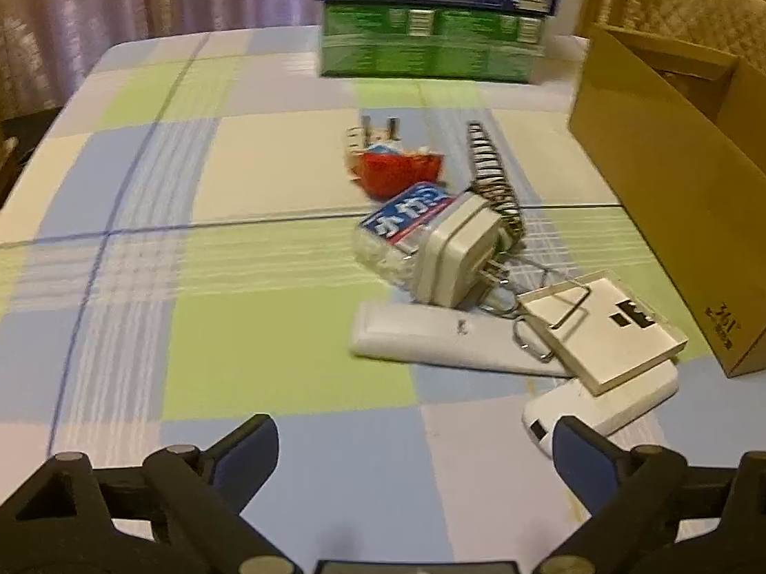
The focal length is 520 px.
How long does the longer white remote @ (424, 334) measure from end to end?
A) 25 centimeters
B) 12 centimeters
B

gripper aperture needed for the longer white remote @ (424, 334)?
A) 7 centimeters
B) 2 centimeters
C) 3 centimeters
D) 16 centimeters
C

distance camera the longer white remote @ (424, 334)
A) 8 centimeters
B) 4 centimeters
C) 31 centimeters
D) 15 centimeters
C

